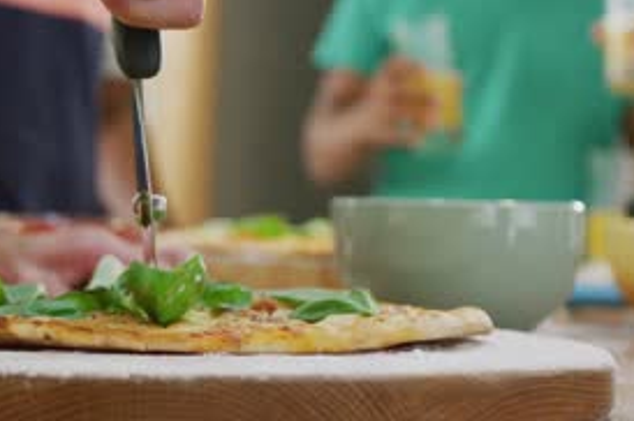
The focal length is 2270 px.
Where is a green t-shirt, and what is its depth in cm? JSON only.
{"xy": [491, 56], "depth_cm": 248.3}
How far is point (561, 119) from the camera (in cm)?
244.8
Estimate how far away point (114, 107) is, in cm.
222.1
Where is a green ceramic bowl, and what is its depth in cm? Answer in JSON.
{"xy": [463, 253], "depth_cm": 132.4}
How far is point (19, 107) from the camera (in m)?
1.98
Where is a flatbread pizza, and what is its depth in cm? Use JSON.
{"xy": [177, 318], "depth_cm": 118.0}
